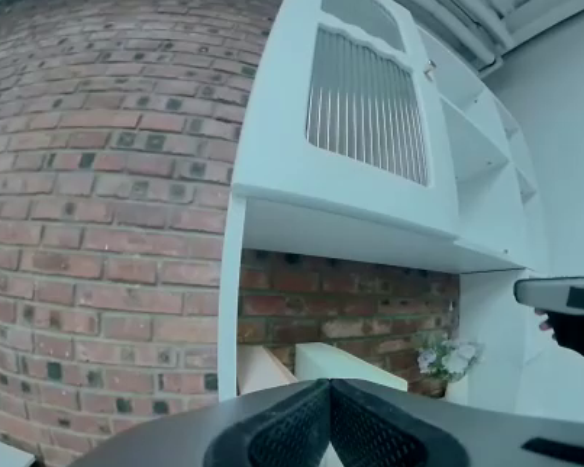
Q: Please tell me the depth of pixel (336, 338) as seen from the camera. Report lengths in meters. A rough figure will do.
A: 0.50 m
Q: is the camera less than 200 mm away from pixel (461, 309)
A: no
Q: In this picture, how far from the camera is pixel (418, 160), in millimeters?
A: 271 mm
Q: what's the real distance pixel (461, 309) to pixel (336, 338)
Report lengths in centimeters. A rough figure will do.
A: 44 cm
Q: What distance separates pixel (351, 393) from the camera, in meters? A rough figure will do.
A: 0.08 m
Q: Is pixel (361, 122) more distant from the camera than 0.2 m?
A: yes
